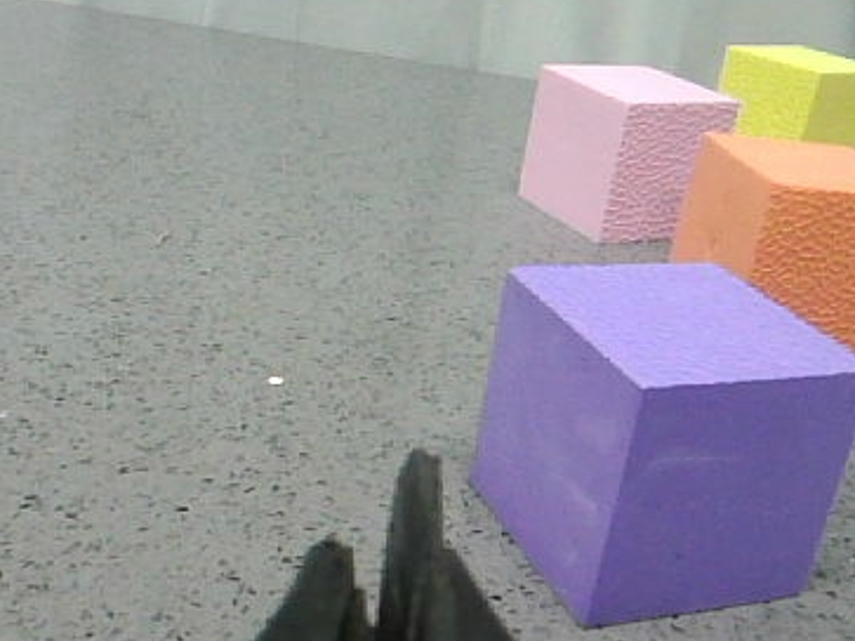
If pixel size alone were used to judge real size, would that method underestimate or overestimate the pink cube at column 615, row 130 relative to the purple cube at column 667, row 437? underestimate
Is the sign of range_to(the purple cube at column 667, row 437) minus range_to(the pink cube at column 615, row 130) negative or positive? negative
